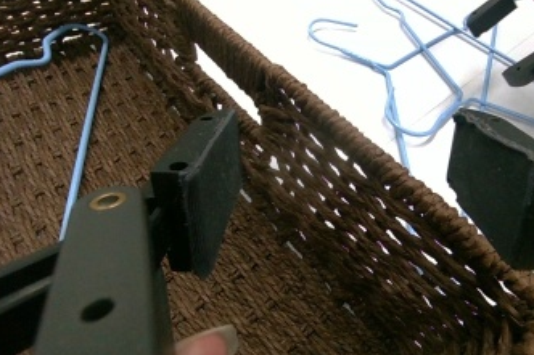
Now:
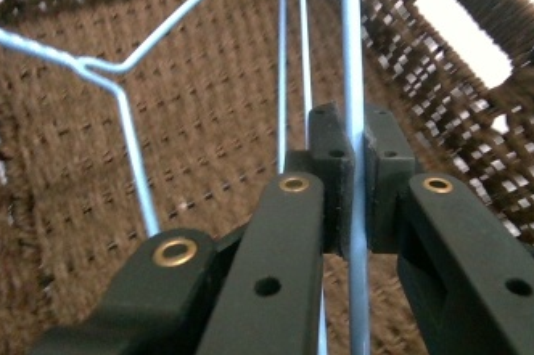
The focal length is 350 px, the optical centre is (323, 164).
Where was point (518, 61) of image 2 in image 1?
[257, 102]
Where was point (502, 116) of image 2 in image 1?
[271, 156]
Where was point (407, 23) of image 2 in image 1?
[191, 83]
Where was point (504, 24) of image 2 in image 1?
[235, 68]
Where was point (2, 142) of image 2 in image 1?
out of view
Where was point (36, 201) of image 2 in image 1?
out of view
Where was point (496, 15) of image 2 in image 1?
[227, 61]
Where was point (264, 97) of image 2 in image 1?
[60, 180]
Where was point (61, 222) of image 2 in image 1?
out of view
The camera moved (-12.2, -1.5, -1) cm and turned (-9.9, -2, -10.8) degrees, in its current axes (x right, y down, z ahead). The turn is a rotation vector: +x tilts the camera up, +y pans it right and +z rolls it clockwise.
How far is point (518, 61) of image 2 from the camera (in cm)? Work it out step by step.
In image 1: (257, 102)
Lens distortion: small
Without the rotation = (257, 102) rotated by (9.9, 2, 10.8) degrees = (286, 27)
Disparity in x = 286 - 518 = -232 px
Pixels from centre = 286 - 323 = -37 px
Depth = (focal length * move right - pixels from centre * move ahead) / disparity = (350 * (-12.2) - (-37) * (-1)) / (-232) = (-4270 - 37) / (-232) = -4307 / (-232) = 18.6 cm
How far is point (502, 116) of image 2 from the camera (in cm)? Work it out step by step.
In image 1: (271, 156)
Lens distortion: small
Without the rotation = (271, 156) rotated by (9.9, 2, 10.8) degrees = (291, 86)
Disparity in x = 291 - 502 = -211 px
Pixels from centre = 291 - 323 = -32 px
Depth = (focal length * move right - pixels from centre * move ahead) / disparity = (350 * (-12.2) - (-32) * (-1)) / (-211) = (-4270 - 32) / (-211) = -4302 / (-211) = 20.4 cm
